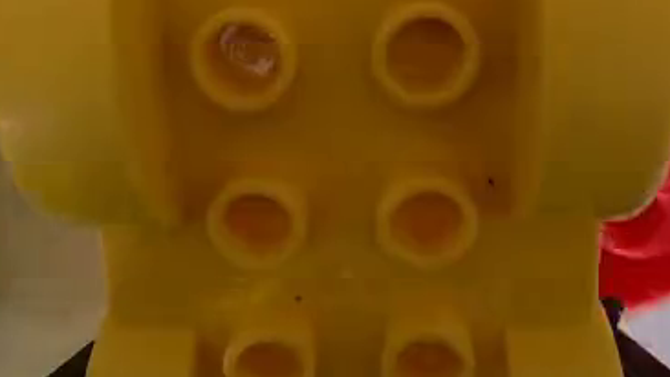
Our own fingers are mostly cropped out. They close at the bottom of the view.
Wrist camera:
### Am I, at my fingertips, closer than 100 mm to the yellow block seen at (x=335, y=123)? Write 1 for yes and 0 for no.
1

